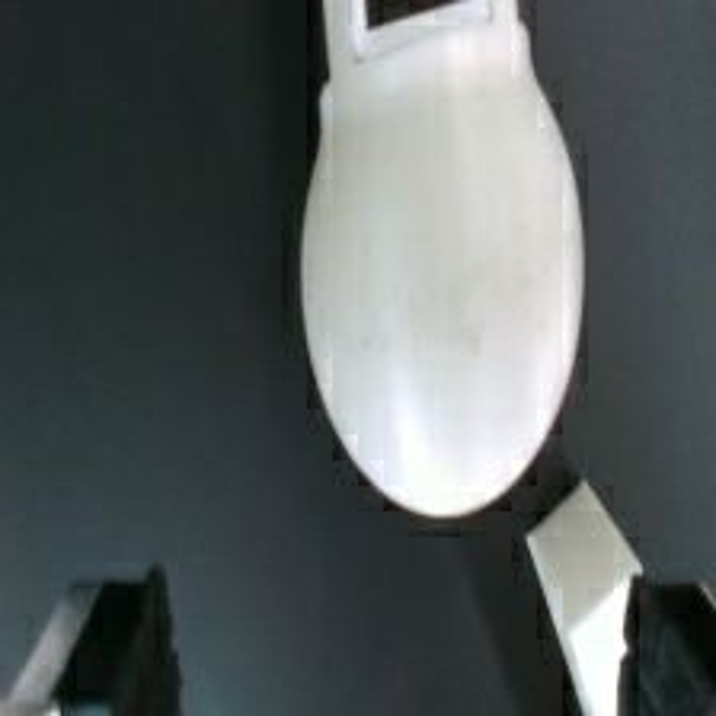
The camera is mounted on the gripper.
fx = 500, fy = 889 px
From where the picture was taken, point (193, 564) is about 15.5 centimeters away.
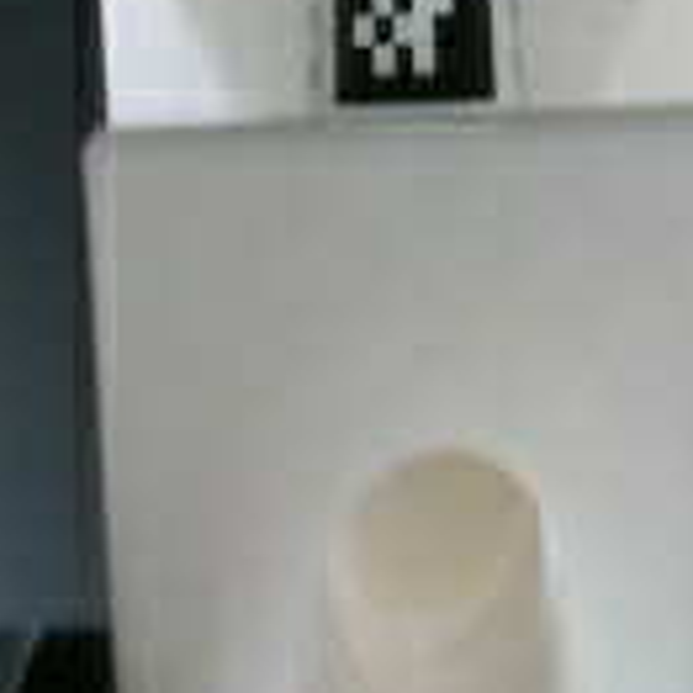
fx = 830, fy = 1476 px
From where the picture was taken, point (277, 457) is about 6.5 centimeters away.
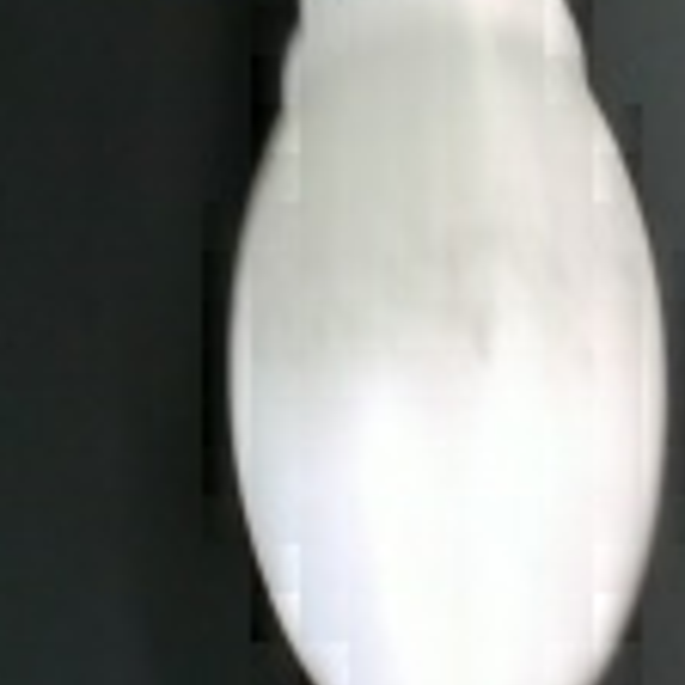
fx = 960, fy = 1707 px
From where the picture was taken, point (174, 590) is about 16.5 centimeters away.
